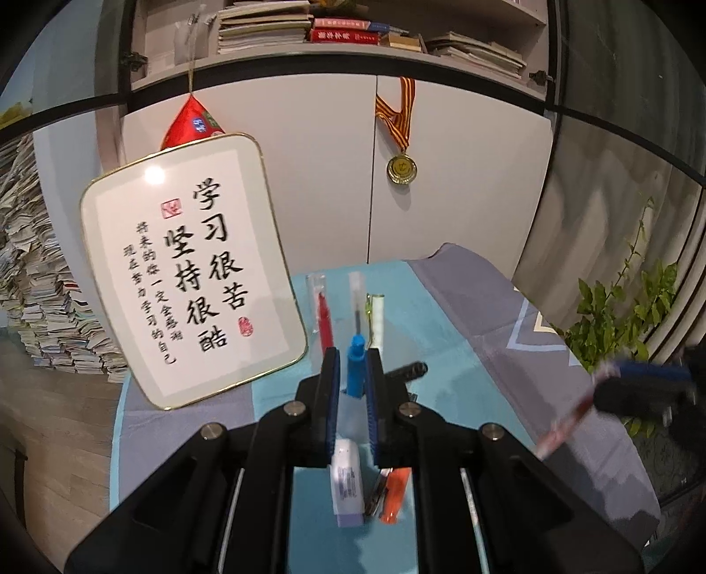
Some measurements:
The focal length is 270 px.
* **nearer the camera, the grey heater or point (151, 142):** grey heater not visible
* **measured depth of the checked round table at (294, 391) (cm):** checked round table not visible
* **blue pen in frame:** true
* **nearest to cam (the orange pen at (395, 495)|point (394, 249)):** orange pen at (395, 495)
